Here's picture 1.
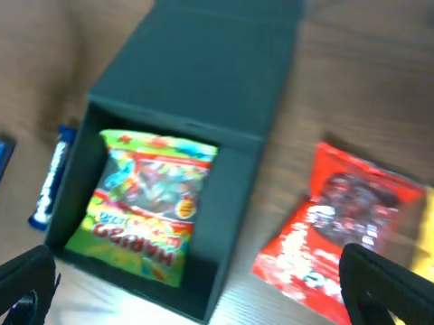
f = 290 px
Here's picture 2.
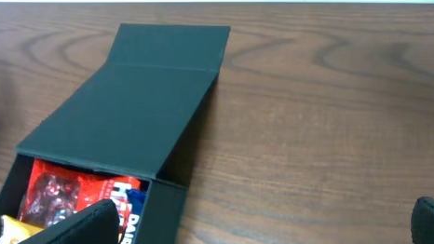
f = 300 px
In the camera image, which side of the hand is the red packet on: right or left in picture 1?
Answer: right
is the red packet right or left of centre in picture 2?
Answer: left
